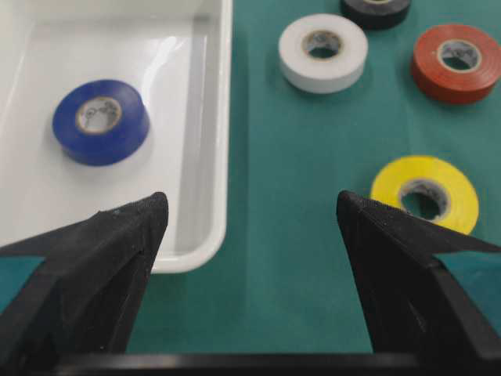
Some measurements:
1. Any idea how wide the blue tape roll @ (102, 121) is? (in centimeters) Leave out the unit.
7.3
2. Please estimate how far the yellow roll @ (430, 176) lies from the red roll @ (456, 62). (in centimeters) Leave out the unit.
13.4
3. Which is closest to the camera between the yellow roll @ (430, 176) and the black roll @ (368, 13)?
yellow roll
